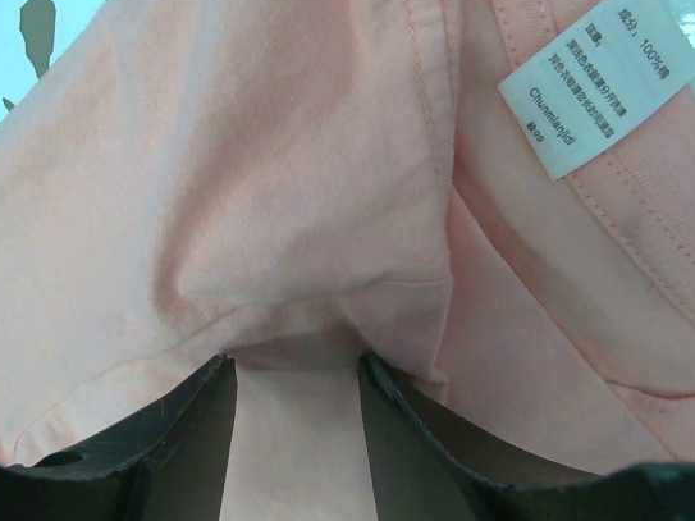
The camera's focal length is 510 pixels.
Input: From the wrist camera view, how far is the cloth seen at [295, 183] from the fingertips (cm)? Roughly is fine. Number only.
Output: 5
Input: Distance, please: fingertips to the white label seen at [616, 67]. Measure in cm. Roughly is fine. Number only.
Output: 11
